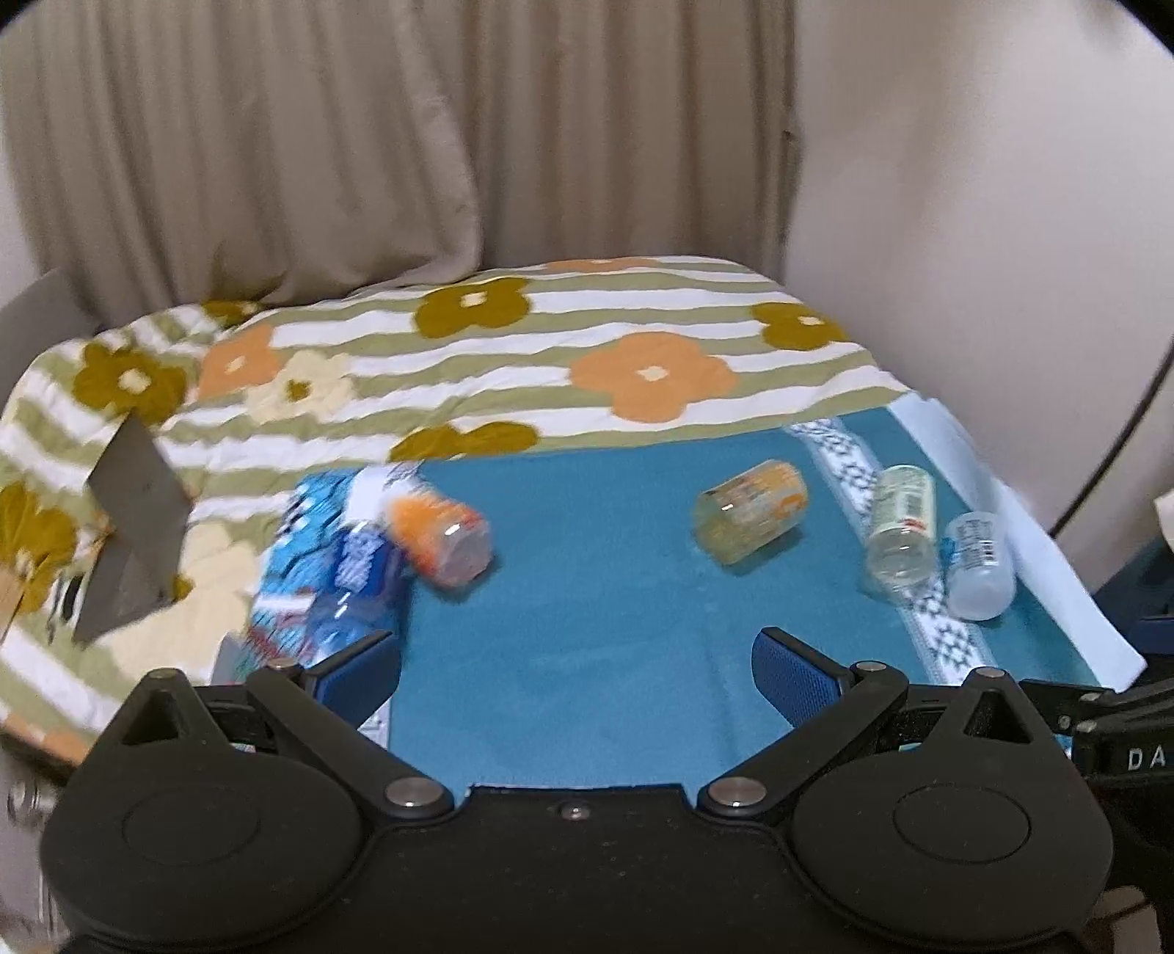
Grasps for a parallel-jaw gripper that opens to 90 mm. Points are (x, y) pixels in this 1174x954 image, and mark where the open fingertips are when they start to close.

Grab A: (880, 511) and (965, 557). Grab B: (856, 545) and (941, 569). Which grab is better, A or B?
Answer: B

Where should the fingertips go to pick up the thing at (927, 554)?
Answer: [[851, 517], [937, 517]]

